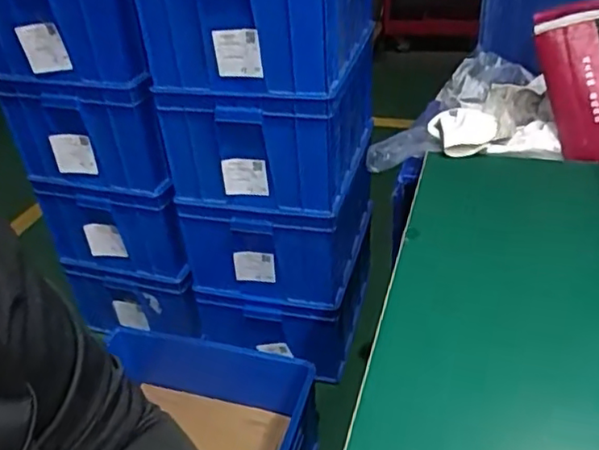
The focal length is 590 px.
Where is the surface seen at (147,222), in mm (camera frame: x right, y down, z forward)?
(-403, -5, 1578)

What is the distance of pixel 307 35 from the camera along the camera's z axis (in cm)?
117.3

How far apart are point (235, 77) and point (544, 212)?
0.665 m

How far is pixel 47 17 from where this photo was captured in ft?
4.216

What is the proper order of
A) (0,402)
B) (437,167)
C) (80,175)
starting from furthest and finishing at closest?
(80,175), (437,167), (0,402)

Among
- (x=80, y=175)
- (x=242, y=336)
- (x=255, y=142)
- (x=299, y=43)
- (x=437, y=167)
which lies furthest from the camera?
(x=242, y=336)

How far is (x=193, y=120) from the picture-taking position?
1323mm

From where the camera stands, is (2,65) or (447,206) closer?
(447,206)

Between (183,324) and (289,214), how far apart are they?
543 millimetres

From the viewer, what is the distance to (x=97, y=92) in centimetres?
136.1

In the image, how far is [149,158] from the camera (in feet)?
4.693

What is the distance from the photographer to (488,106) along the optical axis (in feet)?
4.162

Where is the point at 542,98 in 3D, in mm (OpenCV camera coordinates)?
(436, -226, 1071)

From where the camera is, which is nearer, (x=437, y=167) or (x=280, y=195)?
(x=437, y=167)

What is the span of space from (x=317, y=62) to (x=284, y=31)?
0.290 feet

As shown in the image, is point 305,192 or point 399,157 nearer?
point 399,157

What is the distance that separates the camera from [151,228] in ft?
5.199

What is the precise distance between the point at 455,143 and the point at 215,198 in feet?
2.126

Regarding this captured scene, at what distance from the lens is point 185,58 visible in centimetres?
124.4

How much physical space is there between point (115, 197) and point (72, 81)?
0.313m

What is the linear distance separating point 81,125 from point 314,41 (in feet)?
2.028

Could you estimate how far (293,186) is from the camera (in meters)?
1.348

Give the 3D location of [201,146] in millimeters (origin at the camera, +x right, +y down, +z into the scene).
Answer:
(-223, -180, 1360)
